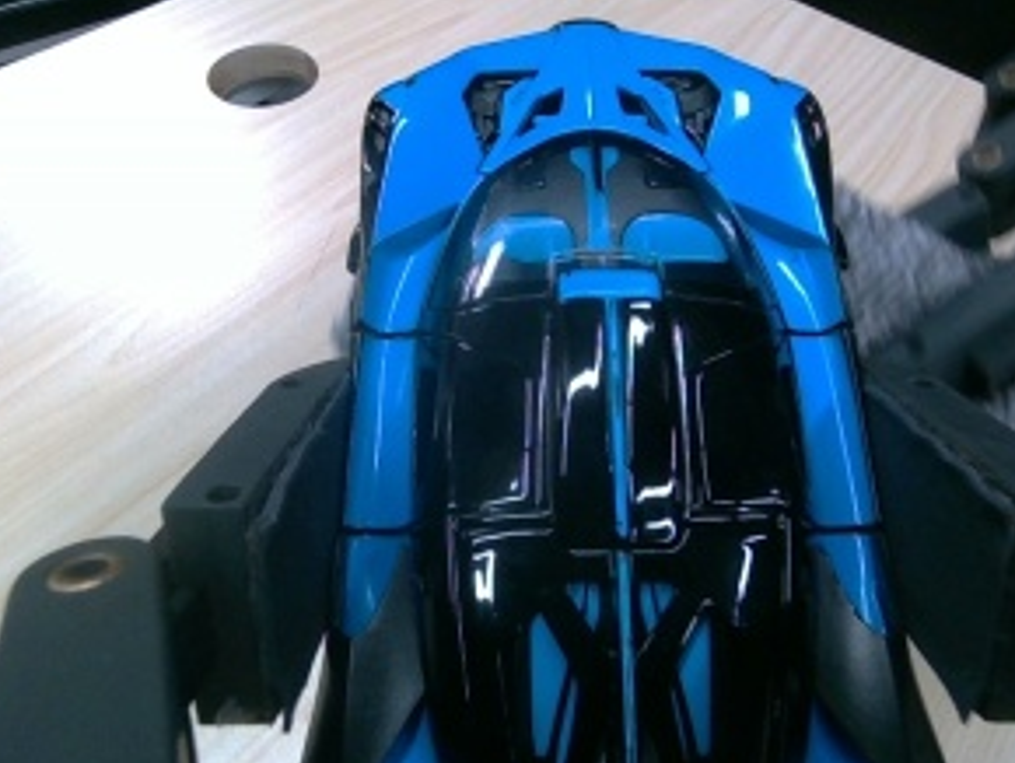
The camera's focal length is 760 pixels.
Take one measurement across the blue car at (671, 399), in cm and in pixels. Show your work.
Physical size ≈ 5.7 cm
Opposite edges: (355, 399), (859, 399)
Apparent size = 859 − 355 = 504 px
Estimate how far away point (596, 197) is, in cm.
8.9
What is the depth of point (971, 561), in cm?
6.9
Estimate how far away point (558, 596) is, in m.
0.076
